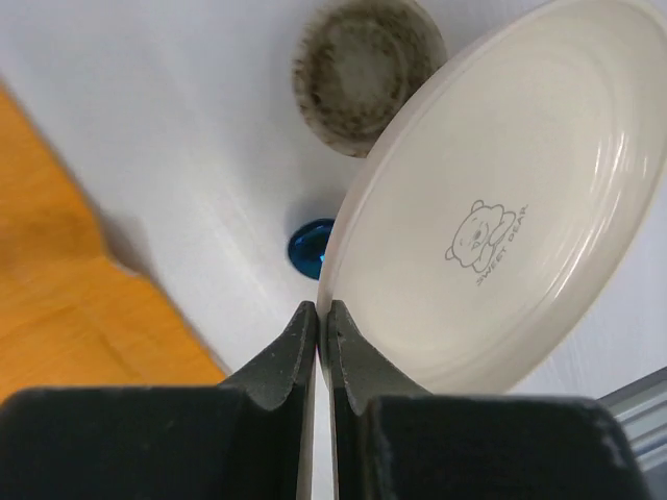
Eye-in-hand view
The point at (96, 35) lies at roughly 190 millimeters from the camera.
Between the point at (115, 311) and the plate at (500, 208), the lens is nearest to the plate at (500, 208).
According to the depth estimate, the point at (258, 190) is 232 millimeters from the camera.
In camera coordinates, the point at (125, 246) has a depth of 231 millimeters.
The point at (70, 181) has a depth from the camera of 212 millimeters.
